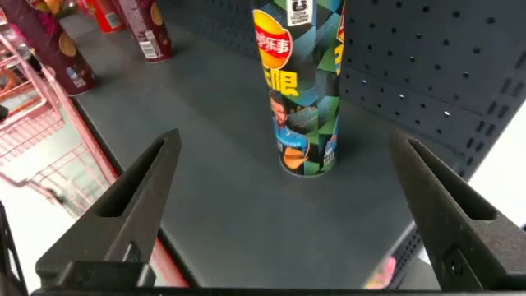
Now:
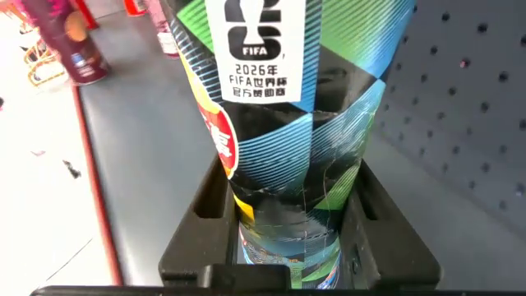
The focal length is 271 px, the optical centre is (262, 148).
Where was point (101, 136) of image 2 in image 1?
[107, 131]
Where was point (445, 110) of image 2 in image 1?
[370, 62]
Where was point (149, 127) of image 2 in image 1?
[147, 117]
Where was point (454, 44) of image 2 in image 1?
[364, 14]
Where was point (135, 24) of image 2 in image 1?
[110, 39]
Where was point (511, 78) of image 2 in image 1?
[400, 30]
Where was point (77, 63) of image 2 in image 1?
[72, 76]
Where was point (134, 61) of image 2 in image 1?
[119, 70]
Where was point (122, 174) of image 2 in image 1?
[133, 155]
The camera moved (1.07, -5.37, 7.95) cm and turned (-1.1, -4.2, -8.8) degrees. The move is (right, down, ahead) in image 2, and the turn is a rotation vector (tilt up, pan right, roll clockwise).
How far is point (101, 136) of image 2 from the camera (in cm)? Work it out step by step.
Match in image 1: (107, 131)
Lens distortion: small
With the camera's turn undone = (107, 131) rotated by (1.1, 4.2, 8.8) degrees = (137, 105)
Parallax in x = 137 - 101 = 36 px
Pixels from centre = 137 - 262 = -125 px
Depth = (focal length × move right - pixels from centre × move ahead) / parallax = (271 × 1.07 - (-125) × 7.95) / 36 = (289.97 - (-993.75)) / 36 = 1283.72 / 36 = 35.7 cm
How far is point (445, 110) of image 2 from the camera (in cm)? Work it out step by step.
Match in image 1: (370, 62)
Lens distortion: small
With the camera's turn undone = (370, 62) rotated by (1.1, 4.2, 8.8) degrees = (407, 73)
Parallax in x = 407 - 445 = -38 px
Pixels from centre = 407 - 262 = 145 px
Depth = (focal length × move right - pixels from centre × move ahead) / parallax = (271 × 1.07 - 145 × 7.95) / (-38) = (289.97 - 1152.75) / (-38) = -862.78 / (-38) = 22.7 cm
